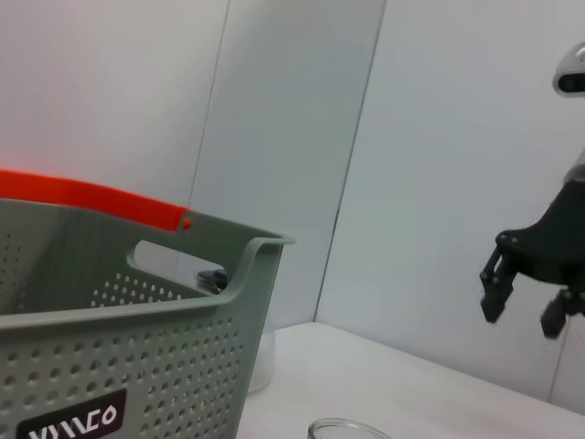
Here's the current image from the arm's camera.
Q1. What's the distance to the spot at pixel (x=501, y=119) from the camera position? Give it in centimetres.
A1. 90.2 centimetres

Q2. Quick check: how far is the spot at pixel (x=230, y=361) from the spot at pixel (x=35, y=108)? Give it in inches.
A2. 11.5 inches

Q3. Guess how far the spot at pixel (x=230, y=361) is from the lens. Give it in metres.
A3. 0.359 metres

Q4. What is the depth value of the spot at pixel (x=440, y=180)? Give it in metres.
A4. 0.938 metres

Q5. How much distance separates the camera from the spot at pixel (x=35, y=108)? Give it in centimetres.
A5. 48.8 centimetres

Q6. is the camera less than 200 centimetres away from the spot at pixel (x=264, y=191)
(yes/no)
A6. yes

